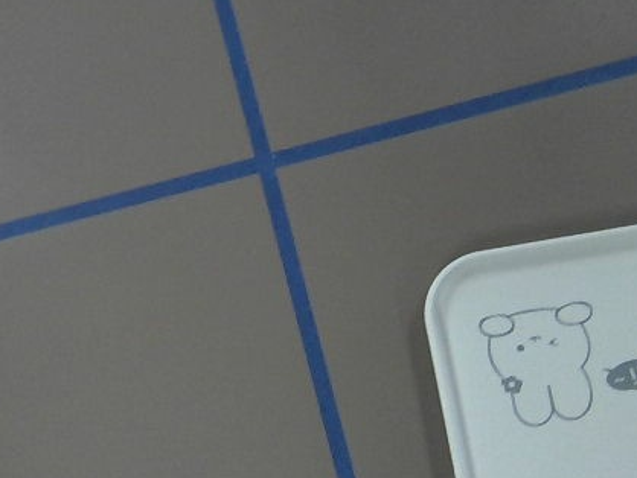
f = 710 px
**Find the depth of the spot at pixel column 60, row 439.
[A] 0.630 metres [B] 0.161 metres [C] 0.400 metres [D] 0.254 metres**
C

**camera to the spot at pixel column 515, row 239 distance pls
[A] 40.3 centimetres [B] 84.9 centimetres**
A

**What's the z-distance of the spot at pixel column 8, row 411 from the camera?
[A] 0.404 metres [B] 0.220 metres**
A

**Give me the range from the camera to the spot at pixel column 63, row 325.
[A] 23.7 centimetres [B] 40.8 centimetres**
B

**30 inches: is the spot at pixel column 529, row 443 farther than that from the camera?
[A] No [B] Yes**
A

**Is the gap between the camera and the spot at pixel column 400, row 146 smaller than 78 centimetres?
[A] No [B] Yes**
B

